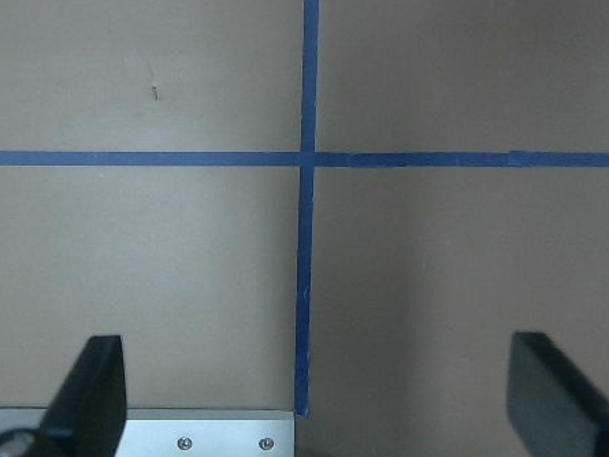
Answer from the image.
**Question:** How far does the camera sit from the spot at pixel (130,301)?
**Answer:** Around 45.7 centimeters.

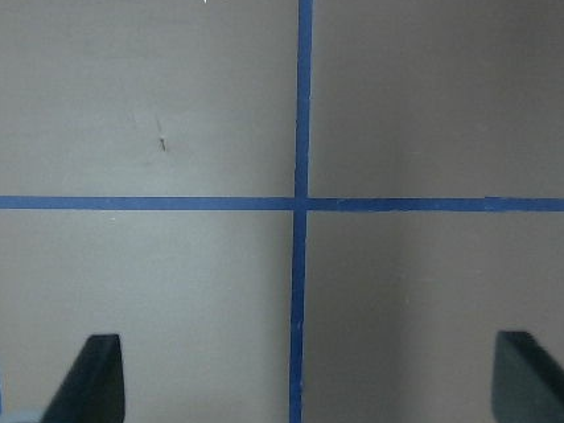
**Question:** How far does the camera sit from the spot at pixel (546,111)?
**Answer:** Around 45.3 centimeters.

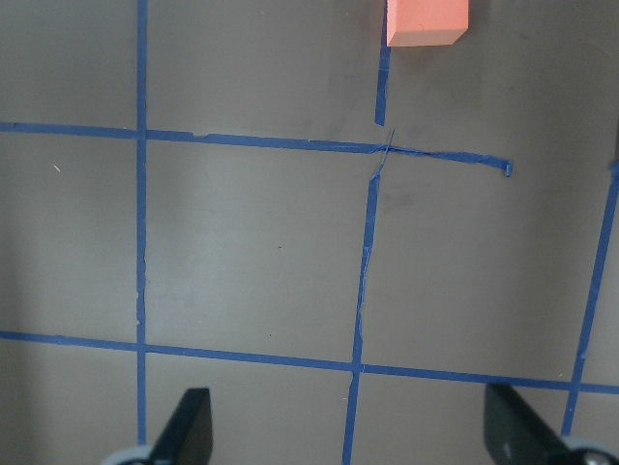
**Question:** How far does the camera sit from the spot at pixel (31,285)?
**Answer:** Around 51.0 centimeters.

